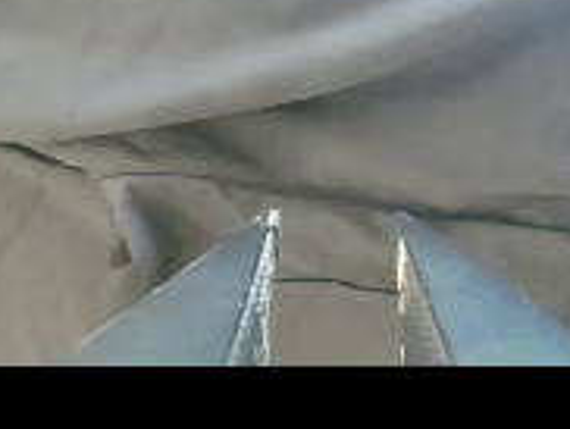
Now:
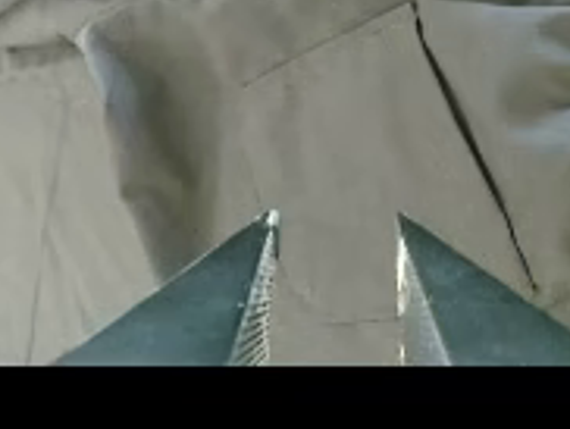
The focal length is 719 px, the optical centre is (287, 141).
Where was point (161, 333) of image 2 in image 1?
on the gripper
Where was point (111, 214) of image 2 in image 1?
[58, 311]
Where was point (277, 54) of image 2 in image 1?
[309, 281]
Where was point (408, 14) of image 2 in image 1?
hidden
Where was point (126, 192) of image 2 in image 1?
hidden
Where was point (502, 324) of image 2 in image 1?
on the gripper
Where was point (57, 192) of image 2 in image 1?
[1, 266]
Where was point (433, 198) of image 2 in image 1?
out of view
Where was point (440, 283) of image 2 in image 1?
on the gripper
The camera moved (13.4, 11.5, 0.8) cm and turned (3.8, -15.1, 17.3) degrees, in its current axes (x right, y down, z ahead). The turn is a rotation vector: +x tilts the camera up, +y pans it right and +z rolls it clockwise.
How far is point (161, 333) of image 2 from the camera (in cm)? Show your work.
Same point in image 1: it moves with the camera, so can't triangulate
Depth by eye ≈ 11.2 cm
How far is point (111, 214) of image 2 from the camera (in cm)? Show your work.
Same point in image 1: (58, 311)
Lens distortion: small
Corrected for the turn = (58, 311) rotated by (-3.8, 15.1, -17.3) degrees = (316, 386)
Shift in x = 316 - 111 = 205 px
Pixels from centre = 316 - 287 = 29 px
Depth = (focal length * move right - pixels from centre * move ahead) / shift = (719 * 13.4 - 29 * 0.8) / 205 = (9634.6 - 23.2) / 205 = 9611.4 / 205 = 46.9 cm
